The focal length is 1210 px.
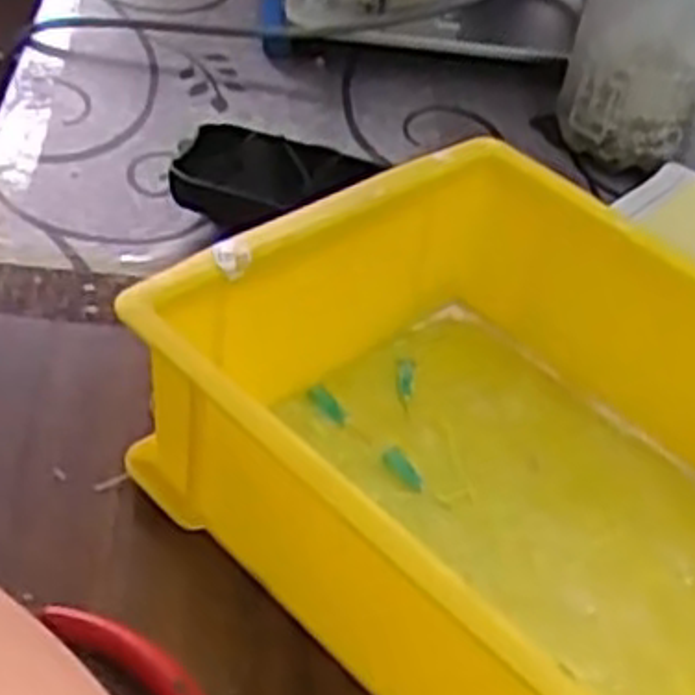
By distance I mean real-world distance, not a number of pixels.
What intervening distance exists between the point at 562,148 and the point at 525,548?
26.7 cm

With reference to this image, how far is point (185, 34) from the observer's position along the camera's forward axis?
2.084 feet

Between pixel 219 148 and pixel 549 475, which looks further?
pixel 219 148

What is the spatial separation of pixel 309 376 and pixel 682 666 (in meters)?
0.157

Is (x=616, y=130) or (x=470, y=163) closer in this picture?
(x=470, y=163)

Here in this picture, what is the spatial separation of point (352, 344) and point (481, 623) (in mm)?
179

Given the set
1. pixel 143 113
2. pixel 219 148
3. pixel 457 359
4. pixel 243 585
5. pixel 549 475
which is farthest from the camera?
pixel 143 113

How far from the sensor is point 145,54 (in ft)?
2.013

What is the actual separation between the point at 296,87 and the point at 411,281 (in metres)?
0.199

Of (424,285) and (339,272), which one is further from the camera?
(424,285)

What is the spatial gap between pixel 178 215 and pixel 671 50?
234 mm

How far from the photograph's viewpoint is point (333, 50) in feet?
2.051

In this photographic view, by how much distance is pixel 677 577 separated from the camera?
0.395 meters

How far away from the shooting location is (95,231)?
503 millimetres

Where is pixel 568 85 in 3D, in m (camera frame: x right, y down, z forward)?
(0.108, -0.128, 0.591)

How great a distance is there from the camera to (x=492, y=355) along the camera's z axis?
464mm

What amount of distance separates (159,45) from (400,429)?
28.4cm

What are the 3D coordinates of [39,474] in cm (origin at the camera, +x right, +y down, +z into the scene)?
(-10.3, 4.2, 40.1)

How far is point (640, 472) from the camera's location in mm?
430

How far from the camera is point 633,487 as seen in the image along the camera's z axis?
42.1 cm

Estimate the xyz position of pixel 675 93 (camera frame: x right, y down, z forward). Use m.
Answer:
(0.152, -0.118, 0.559)

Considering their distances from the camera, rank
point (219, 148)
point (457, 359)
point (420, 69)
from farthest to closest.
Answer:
1. point (420, 69)
2. point (219, 148)
3. point (457, 359)

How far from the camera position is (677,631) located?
381 mm
